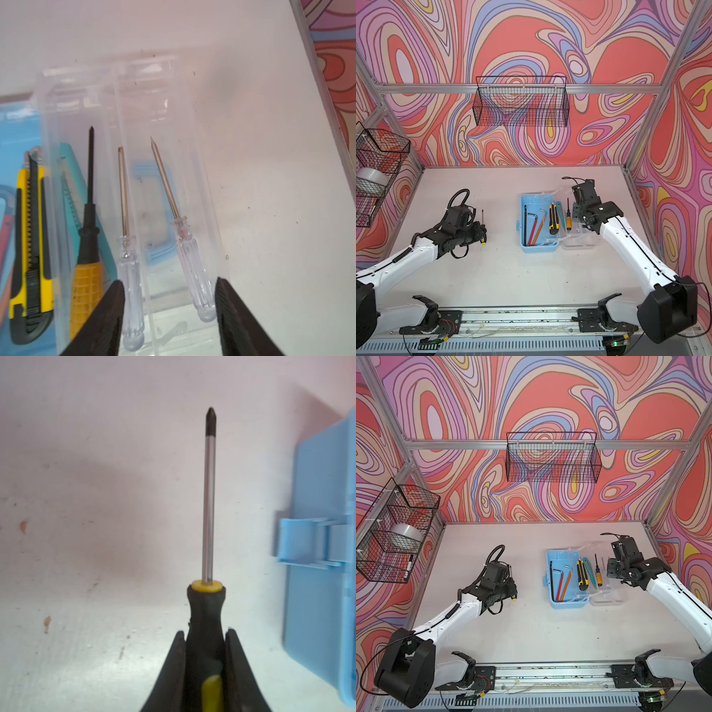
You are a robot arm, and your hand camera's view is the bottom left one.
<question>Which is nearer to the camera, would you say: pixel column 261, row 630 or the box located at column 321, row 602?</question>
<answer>box located at column 321, row 602</answer>
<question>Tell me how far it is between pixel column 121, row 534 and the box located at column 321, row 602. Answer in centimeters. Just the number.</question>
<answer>19.8</answer>
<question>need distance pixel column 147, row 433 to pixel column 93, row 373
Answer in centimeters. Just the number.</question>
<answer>5.5</answer>
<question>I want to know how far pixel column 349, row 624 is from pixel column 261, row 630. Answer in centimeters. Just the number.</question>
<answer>8.4</answer>
